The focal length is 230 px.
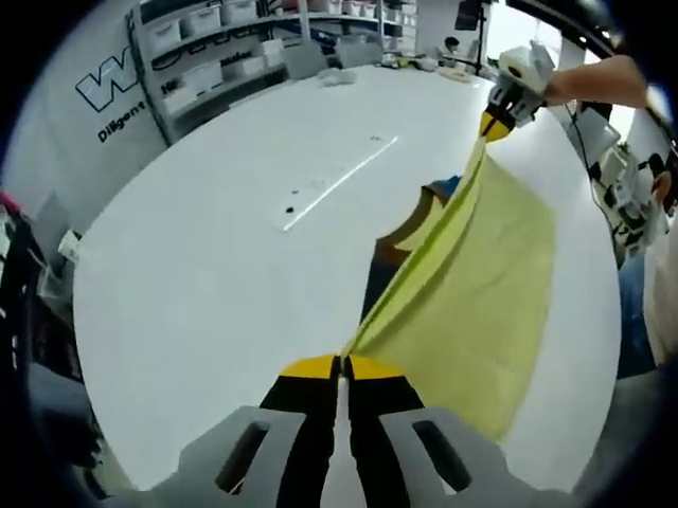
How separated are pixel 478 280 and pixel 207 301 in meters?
0.285

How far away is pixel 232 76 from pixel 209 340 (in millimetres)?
2314

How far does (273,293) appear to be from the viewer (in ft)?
0.706

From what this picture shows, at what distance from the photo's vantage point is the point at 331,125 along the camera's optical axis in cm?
42.1

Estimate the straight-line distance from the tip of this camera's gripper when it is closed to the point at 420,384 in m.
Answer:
0.086

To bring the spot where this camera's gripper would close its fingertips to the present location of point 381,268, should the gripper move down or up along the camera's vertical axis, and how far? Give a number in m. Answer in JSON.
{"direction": "up", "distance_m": 0.036}

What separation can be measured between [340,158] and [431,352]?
1.005 feet

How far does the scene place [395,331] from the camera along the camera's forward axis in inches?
6.91

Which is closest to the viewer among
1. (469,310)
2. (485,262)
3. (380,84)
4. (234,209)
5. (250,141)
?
(469,310)

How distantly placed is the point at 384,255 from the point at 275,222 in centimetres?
13.7

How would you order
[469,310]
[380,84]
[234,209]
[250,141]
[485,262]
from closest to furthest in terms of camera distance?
[469,310] < [485,262] < [234,209] < [250,141] < [380,84]

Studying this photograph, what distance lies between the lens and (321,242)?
247 mm

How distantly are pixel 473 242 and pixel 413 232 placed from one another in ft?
0.231

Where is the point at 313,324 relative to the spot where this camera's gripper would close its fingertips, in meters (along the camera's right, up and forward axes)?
(-0.025, -0.014, 0.072)

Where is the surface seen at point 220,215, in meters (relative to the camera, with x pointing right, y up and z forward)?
(-0.175, 0.055, 0.284)

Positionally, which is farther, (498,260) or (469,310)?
(498,260)

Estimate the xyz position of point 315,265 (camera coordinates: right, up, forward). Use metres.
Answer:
(-0.029, -0.012, 0.232)

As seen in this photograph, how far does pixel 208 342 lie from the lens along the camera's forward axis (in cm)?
18.6

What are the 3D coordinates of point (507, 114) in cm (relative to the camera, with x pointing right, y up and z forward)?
(24.9, 21.1, 22.2)

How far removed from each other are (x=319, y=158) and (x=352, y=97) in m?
0.357

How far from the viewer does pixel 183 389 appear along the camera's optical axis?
15.4 centimetres

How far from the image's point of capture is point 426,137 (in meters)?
0.384

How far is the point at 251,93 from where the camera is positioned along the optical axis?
183.8 centimetres

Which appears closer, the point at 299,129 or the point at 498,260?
the point at 498,260

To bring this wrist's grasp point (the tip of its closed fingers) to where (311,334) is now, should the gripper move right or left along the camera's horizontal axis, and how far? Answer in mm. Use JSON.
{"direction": "left", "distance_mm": 26}

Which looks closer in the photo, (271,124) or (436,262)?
(436,262)

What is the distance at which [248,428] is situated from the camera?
4.8 centimetres
